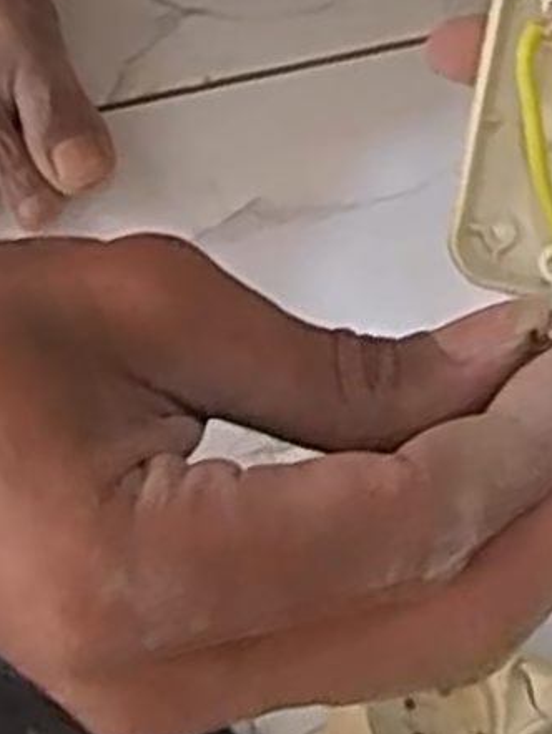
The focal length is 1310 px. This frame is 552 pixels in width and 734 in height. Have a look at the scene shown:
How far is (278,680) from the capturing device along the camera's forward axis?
0.627 feet

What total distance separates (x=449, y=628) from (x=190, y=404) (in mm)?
52

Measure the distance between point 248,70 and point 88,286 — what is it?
309 mm

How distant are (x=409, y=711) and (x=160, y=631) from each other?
0.799ft

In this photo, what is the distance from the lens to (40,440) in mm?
180

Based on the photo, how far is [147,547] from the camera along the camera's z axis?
0.174 metres

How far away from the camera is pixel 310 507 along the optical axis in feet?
0.592

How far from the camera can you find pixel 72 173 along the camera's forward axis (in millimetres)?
462

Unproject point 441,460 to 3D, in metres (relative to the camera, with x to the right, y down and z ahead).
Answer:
(0.023, 0.013, 0.186)

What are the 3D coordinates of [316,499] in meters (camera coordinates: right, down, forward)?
(0.006, 0.018, 0.181)

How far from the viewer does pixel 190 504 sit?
0.582 feet

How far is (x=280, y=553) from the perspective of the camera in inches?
7.01

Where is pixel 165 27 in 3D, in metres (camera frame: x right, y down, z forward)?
(-0.043, -0.131, 0.498)

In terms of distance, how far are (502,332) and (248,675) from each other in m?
0.068

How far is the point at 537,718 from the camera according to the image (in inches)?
15.05

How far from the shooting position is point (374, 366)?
212 mm
